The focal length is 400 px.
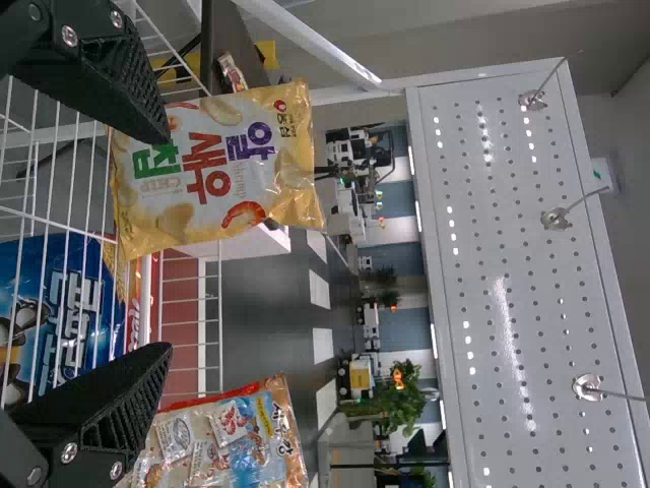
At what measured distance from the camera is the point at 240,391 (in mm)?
436

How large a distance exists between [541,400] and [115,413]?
1.358ft

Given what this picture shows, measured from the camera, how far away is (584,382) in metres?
0.40

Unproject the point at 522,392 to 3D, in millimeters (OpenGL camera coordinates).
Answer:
(197, -155, -406)

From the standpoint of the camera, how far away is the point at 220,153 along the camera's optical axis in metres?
0.45

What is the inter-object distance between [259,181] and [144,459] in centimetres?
29.7

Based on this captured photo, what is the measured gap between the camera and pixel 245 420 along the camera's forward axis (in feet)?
1.37

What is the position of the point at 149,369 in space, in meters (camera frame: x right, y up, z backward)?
(-0.064, -0.045, -0.141)

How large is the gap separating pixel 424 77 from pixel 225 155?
0.861 ft

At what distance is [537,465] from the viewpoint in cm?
38.9

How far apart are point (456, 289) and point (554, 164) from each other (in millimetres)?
183

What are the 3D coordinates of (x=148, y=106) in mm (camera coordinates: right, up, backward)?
(-56, 42, -123)

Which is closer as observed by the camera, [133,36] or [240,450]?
[133,36]

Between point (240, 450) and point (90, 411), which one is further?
point (240, 450)

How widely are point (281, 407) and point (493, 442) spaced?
22.2 centimetres

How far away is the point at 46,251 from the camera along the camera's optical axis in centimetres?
43.2

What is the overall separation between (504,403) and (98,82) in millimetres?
438

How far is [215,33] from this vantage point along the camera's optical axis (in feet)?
4.33

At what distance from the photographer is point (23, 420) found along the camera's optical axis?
101 mm

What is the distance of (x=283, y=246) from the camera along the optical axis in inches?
94.21

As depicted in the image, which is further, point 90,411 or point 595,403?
point 595,403
